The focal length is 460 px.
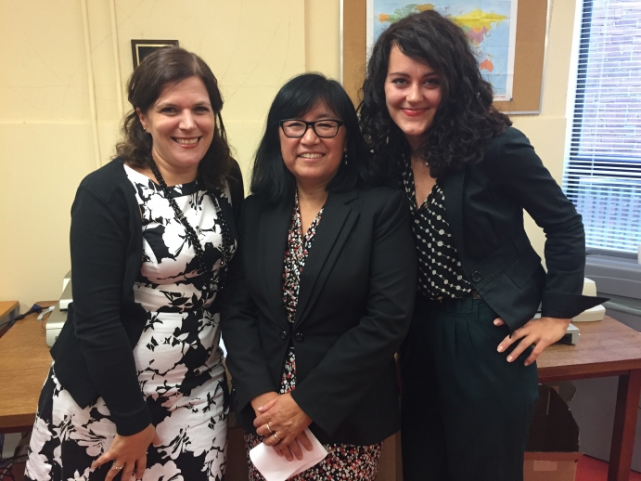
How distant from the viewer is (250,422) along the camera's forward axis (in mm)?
1222

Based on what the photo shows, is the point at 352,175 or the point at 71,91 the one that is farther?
the point at 71,91

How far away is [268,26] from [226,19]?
174 millimetres

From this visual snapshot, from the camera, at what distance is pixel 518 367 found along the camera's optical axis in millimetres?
1206

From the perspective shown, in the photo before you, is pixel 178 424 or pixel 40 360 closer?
pixel 178 424

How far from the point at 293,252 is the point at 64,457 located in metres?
0.77

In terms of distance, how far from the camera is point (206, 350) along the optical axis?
1228 mm

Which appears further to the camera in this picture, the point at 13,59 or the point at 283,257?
the point at 13,59

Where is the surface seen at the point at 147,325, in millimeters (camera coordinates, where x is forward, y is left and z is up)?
(1154, 432, -213)

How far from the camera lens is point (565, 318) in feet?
4.07

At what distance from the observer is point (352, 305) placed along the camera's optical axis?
1.18 meters

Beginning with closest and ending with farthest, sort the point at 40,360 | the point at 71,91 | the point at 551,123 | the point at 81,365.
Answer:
the point at 81,365
the point at 40,360
the point at 71,91
the point at 551,123

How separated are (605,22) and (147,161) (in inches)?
96.3

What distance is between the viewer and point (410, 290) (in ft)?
3.82

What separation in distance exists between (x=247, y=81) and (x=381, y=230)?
1162mm

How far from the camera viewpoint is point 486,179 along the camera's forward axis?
115cm

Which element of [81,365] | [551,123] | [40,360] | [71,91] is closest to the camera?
[81,365]

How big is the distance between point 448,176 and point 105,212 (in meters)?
0.83

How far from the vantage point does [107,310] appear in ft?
3.49

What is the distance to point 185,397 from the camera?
3.98 ft

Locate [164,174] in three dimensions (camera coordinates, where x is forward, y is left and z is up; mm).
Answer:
(1192, 403, 172)

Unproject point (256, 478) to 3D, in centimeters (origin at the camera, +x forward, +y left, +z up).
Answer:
(127, 18, -66)

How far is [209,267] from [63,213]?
1143mm
